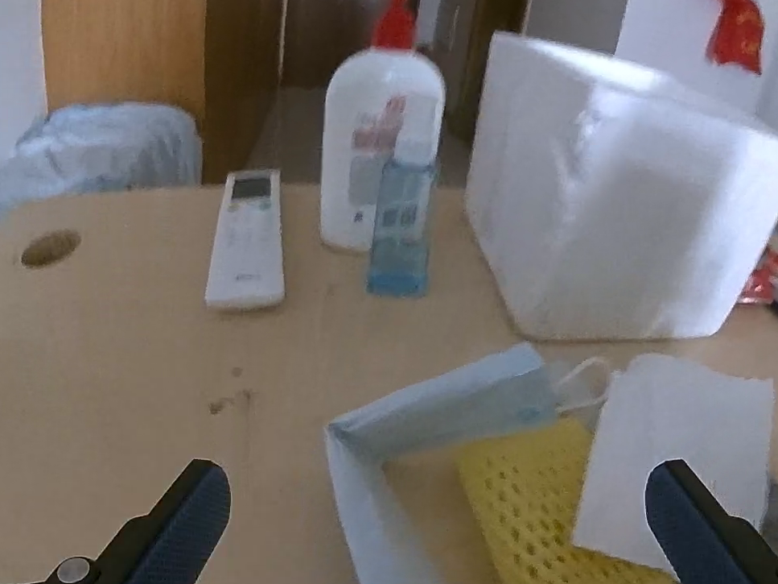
Turning the picture 90 degrees clockwise into portrait, which half would hold the light-blue face mask, the bottom or top?
bottom
Put a dot at the midpoint of the white remote and the light-blue face mask: is the light-blue face mask to the dot's left or right?
right
Suppose the white remote was accidentally set down in the small blue bottle located at <399, 250>'s spot. To return it, should it go right or left in this view?
left
Drag the white foam box located at <627, 200> horizontally toward the nearest side edge of the frame. Which of its sides is at the back, left or right?
left
In a nearest-first ordering of the light-blue face mask and the white remote by distance from the camera, would placing the white remote first be correct or wrong?
wrong
A robot reported the white remote as the more distant object compared with the light-blue face mask. Was that report accurate?
yes
